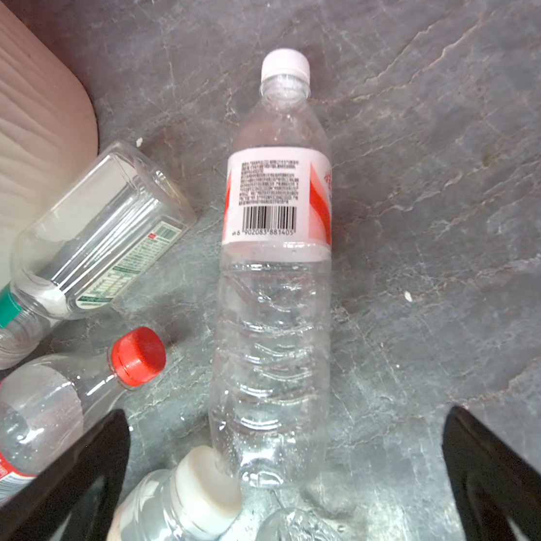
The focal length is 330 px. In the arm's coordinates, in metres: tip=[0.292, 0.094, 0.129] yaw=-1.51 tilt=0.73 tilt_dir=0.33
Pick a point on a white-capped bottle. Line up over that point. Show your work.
White-capped bottle: at (269, 391)
Spot straight below the gripper: (312, 384)
Error right in the image: about -0.021 m
Error up in the image: about -0.003 m
Image right, in the arm's axes = (cos(yaw), sin(yaw)) = (cos(-1.51), sin(-1.51)) = (0.061, -0.998)
Image up, in the arm's axes = (-sin(yaw), cos(yaw)) = (0.998, 0.061)
Move = error right * image right + error up * image up = -0.021 * (0.061, -0.998) + (-0.003) * (0.998, 0.061) = (-0.004, 0.021) m
Target = tip + move = (0.292, 0.094) + (-0.004, 0.021) = (0.288, 0.115) m
Length of the move = sqrt((-0.004)^2 + 0.021^2) = 0.021 m
Already lined up (within 0.02 m)? 0.021 >= 0.02, so no
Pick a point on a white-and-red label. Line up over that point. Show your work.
White-and-red label: at (279, 181)
Spot straight below the gripper: (312, 384)
Error right in the image: about -0.013 m
Error up in the image: about 0.095 m
Image right, in the arm's axes = (cos(yaw), sin(yaw)) = (cos(-1.51), sin(-1.51)) = (0.061, -0.998)
Image up, in the arm's axes = (-sin(yaw), cos(yaw)) = (0.998, 0.061)
Move = error right * image right + error up * image up = -0.013 * (0.061, -0.998) + 0.095 * (0.998, 0.061) = (0.094, 0.019) m
Target = tip + move = (0.292, 0.094) + (0.094, 0.019) = (0.386, 0.113) m
Length of the move = sqrt(0.094^2 + 0.019^2) = 0.096 m
Already lined up (within 0.02 m)? 0.096 >= 0.02, so no
